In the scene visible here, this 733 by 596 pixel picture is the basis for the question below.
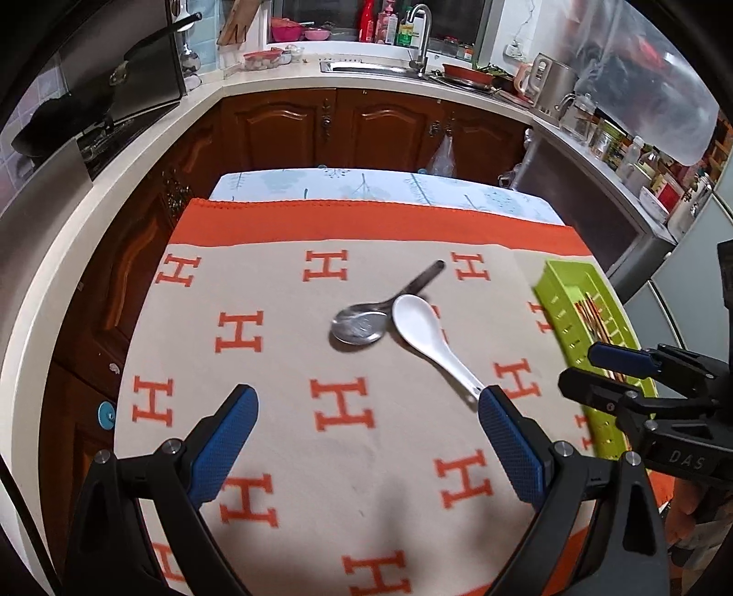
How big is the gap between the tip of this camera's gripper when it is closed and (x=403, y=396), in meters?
0.110

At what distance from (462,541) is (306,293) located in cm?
27.1

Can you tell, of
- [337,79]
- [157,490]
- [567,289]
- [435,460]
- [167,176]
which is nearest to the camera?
[157,490]

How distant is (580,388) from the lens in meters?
0.118

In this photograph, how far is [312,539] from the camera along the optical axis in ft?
0.505

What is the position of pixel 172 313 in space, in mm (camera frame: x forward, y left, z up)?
(240, 198, -3)

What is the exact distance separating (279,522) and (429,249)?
1.068 ft

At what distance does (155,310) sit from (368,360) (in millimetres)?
226

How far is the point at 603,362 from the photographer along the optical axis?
0.482 feet

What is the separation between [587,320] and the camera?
11.57 inches

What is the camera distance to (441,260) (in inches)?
12.88

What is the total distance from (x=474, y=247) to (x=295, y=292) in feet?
0.780

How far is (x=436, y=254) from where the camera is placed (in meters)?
0.332

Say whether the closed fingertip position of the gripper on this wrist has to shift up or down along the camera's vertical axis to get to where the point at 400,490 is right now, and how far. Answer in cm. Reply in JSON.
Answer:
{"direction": "down", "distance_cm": 10.3}

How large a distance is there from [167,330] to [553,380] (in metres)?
0.405

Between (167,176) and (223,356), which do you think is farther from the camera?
(167,176)

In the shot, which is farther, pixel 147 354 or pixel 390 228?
pixel 390 228

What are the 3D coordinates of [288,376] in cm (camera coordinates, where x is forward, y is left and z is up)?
(22.7, 6.4, -5.5)

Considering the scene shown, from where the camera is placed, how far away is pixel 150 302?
0.238 meters

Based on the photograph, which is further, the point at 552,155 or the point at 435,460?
the point at 552,155

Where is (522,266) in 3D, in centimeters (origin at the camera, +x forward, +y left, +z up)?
(34.4, -21.8, 6.1)

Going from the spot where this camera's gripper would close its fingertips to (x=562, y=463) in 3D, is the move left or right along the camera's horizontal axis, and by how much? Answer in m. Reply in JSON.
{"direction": "right", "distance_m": 0.058}

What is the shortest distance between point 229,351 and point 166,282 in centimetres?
12.3

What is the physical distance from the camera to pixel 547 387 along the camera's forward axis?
0.245 metres

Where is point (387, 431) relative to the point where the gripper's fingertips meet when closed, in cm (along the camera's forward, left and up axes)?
(8.0, -1.9, -6.2)

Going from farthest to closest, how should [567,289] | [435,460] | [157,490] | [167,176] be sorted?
[167,176] → [567,289] → [435,460] → [157,490]

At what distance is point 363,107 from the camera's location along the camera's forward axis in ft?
2.340
